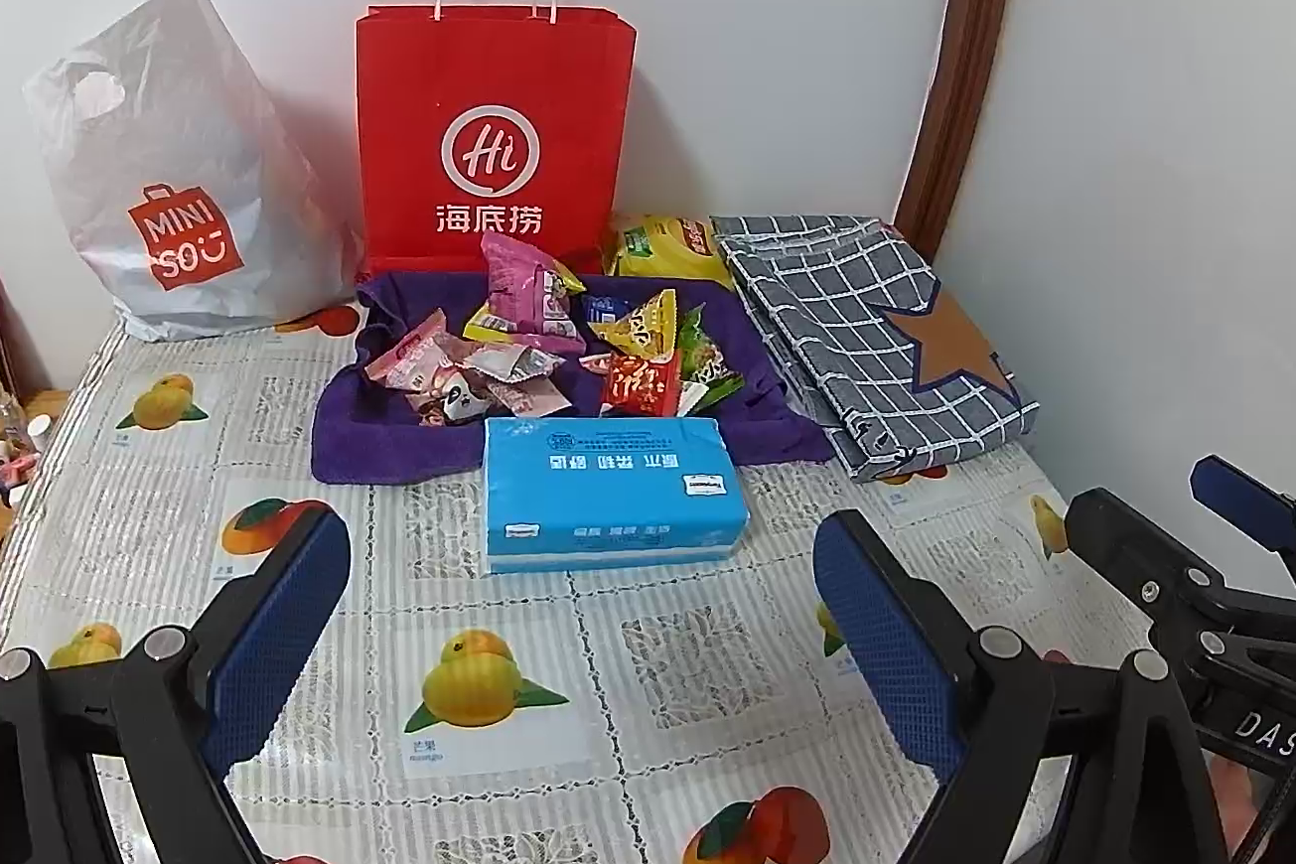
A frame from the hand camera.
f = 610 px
Operator: Hey, how wide's the white logo at (490,156) in millimetres?
Robot: 86 mm.
Operator: Let me know the depth of the brown star at (947,344). I need it in millimetres.
Robot: 561 mm.
Operator: The white logo at (490,156) is how far from the brown star at (947,344) in millimetres?
Robot: 495 mm.
Operator: How far into the scene is the yellow crisp bag at (649,245), counting from the camera in millimetres?
Robot: 623 mm.
